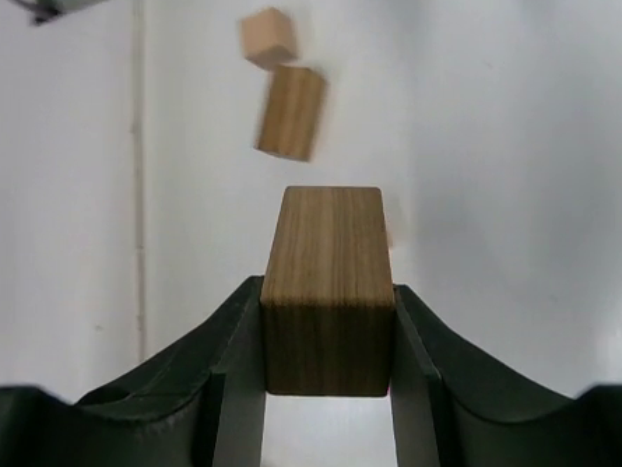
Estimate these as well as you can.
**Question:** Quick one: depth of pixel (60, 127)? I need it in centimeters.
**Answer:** Looks like 50.0 centimeters.

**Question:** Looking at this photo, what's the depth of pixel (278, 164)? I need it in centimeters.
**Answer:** Maybe 39.9 centimeters.

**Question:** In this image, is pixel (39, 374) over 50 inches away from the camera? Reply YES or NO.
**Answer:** NO

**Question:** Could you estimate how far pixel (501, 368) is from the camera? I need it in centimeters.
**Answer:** Roughly 8.7 centimeters.

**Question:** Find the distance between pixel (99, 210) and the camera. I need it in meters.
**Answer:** Close to 0.471 meters.

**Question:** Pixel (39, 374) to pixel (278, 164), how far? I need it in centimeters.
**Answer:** Looks like 28.7 centimeters.

